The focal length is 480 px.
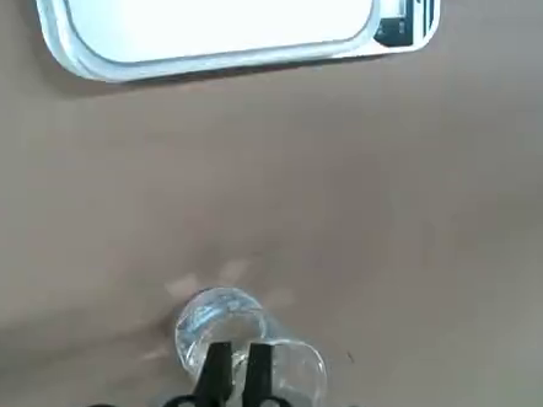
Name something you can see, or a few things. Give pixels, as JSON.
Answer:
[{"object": "beaker", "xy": [222, 325]}]

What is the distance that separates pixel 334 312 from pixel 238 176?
0.372 feet

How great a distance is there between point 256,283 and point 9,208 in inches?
5.30

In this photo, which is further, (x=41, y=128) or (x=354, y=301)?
(x=354, y=301)

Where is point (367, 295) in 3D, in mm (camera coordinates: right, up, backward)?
(64, -61, -315)

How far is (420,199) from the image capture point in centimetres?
31.6

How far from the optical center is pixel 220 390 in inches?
4.84

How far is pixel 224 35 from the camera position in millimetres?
204

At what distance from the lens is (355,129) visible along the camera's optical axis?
0.930 ft

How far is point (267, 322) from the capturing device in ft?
0.85

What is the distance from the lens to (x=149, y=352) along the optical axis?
0.26m

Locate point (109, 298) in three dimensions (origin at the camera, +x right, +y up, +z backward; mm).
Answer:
(-83, -49, -244)

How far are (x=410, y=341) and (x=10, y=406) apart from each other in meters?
0.26

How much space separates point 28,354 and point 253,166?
5.86 inches

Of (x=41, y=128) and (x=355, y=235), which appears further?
(x=355, y=235)

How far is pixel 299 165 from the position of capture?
273mm

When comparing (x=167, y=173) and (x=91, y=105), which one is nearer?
(x=91, y=105)

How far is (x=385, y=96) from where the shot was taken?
287mm
